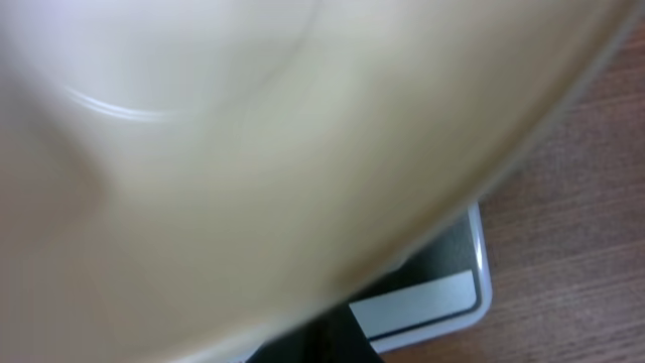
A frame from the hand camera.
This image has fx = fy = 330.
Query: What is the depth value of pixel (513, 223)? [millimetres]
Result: 137 mm, roughly.
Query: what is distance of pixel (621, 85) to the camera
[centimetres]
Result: Maybe 13.9 cm.
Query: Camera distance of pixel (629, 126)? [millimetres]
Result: Maybe 140 mm.
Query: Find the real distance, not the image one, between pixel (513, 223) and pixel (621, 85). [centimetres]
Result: That's roughly 7.6 cm.
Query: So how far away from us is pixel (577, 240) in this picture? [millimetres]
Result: 139 mm or so.
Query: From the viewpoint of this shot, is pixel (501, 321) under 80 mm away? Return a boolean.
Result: False
